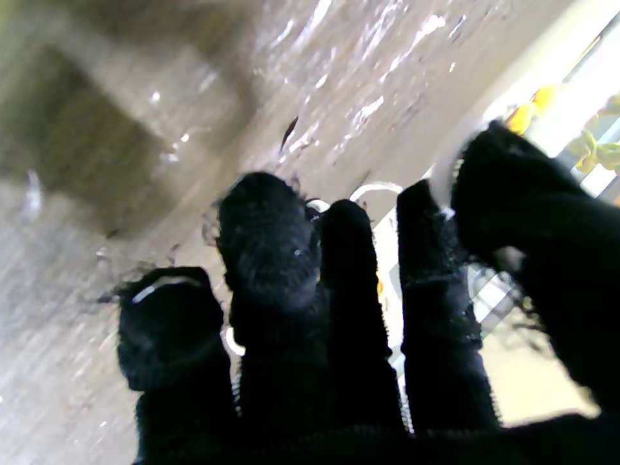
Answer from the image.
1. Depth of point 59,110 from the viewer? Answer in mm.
Looks like 66 millimetres.
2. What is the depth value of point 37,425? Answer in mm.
Approximately 146 millimetres.
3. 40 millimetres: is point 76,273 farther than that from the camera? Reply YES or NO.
YES.
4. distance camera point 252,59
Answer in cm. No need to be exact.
Estimated at 9 centimetres.
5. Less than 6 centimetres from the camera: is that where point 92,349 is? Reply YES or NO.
NO.
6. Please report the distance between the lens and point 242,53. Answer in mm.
Maybe 89 millimetres.
